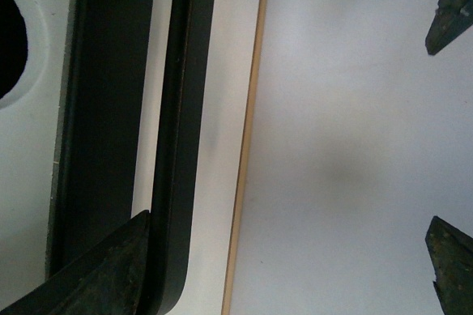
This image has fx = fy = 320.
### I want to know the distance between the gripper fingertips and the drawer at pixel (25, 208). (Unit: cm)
7.5 cm

